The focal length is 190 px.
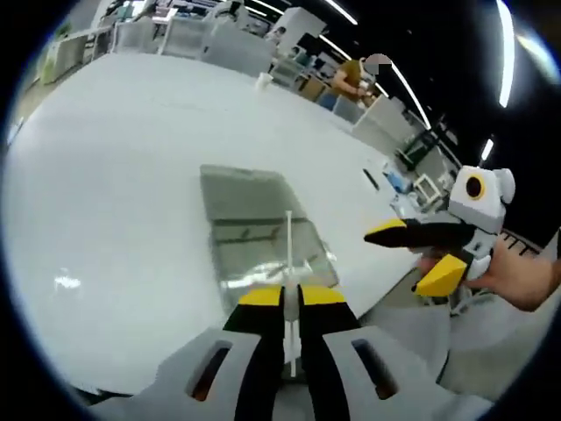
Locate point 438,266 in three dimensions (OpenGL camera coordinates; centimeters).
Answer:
(10.7, -4.4, -9.5)

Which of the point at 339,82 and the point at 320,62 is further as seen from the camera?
the point at 320,62

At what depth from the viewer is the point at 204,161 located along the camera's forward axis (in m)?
0.32

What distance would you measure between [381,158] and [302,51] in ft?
10.98

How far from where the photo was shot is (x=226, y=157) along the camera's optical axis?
1.170ft

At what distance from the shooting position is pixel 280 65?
2234mm

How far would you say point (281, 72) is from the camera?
2.33 m

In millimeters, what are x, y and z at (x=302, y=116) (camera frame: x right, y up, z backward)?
(67, 415, -809)

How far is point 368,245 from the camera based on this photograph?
17.22 inches

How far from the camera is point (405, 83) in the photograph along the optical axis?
329.6 cm

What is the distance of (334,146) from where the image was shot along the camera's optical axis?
765mm

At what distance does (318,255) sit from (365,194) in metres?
0.43

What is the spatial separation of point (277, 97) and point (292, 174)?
587 millimetres

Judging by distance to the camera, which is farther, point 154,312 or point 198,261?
point 198,261

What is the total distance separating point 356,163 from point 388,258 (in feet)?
1.52

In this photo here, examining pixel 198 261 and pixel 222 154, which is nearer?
pixel 198 261

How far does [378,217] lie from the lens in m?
0.57
